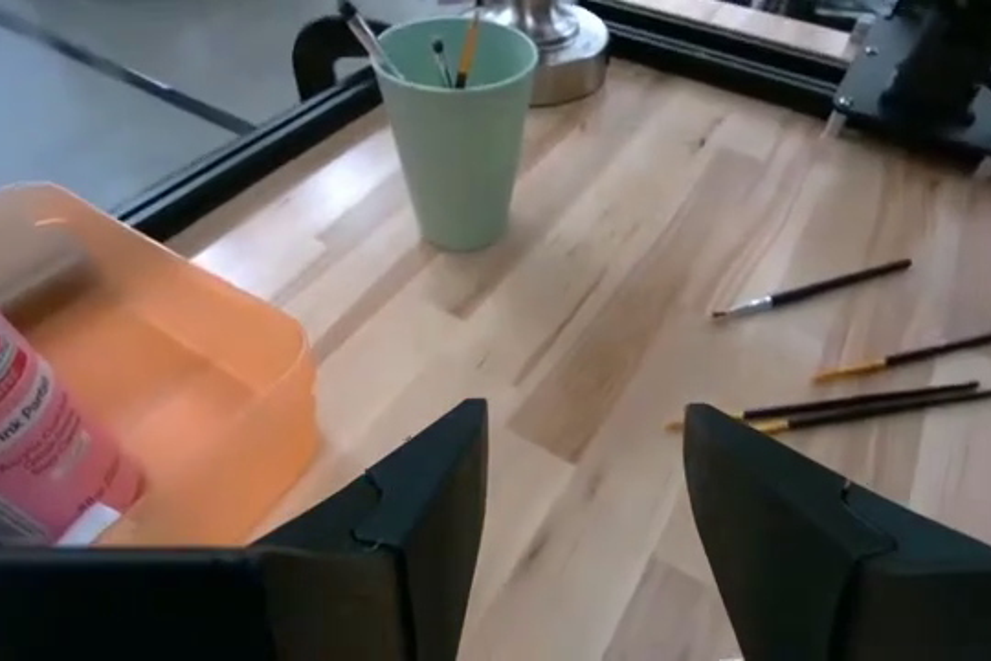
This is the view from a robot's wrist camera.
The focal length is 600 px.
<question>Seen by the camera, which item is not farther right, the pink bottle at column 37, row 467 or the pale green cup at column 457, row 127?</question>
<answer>the pink bottle</answer>
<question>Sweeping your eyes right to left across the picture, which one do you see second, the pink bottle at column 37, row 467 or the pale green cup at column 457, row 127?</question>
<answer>the pink bottle</answer>
